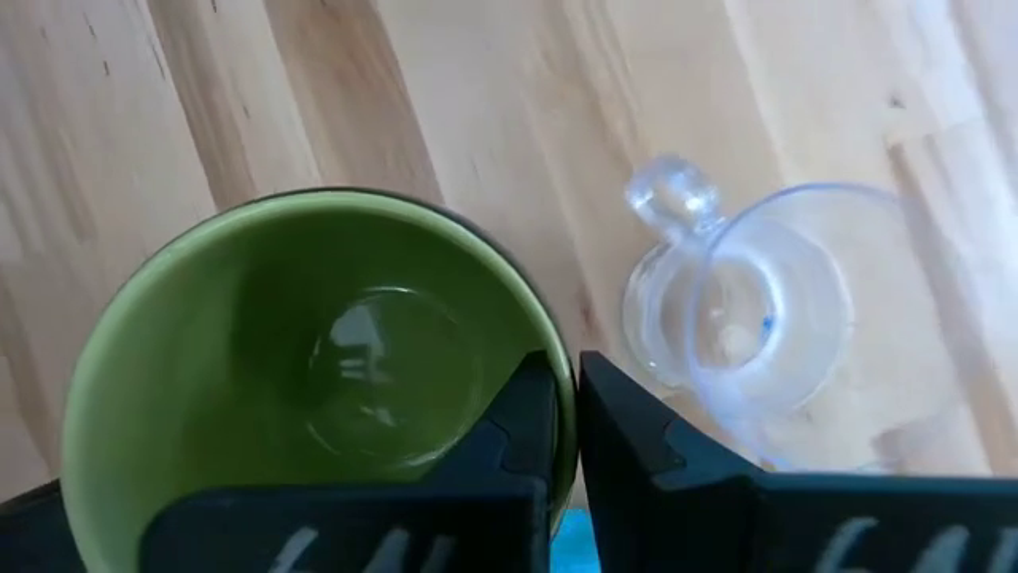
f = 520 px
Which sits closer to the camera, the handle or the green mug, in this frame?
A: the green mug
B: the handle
A
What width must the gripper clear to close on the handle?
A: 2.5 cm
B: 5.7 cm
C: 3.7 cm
C
